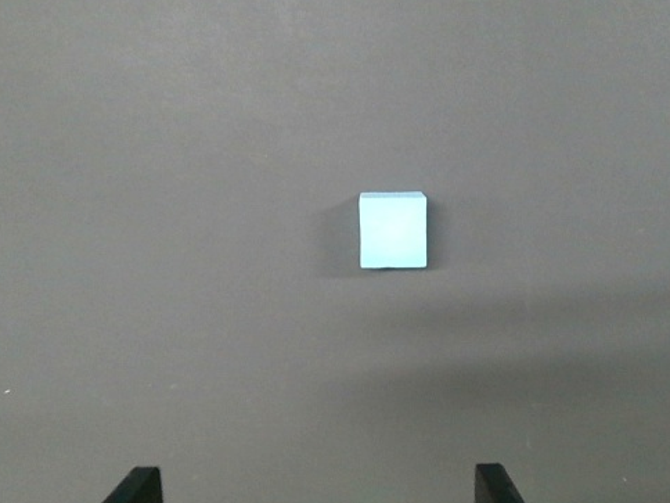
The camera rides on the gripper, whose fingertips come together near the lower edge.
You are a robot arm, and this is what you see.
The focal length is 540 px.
In this image, the light blue block seen at (392, 215) sits on the gripper's right.
Ignoring sideways offset, the light blue block seen at (392, 215) is ahead of the fingertips along the tool axis by 31 cm.
To line the gripper up with the light blue block seen at (392, 215) in its own frame, it must move 11 cm up.
